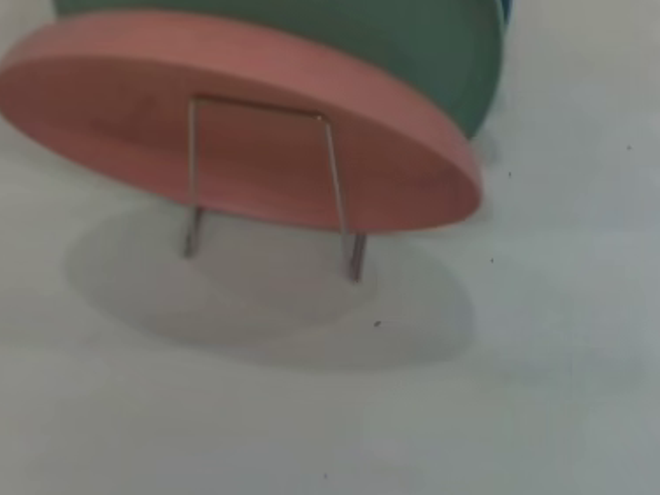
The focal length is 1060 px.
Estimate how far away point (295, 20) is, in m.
0.476
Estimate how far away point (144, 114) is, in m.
0.467
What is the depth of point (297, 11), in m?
0.473
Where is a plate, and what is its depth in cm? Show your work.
Pixel: (97, 86)
Edges: (0, 65), (478, 171)
Size in pixels = sqrt((478 - 0)^2 + (171 - 65)^2) = 490 px
Actual size: about 18.4 cm
Depth = focal length * actual size / size in pixels = 1060 * 18.4 / 490 = 39.8 cm
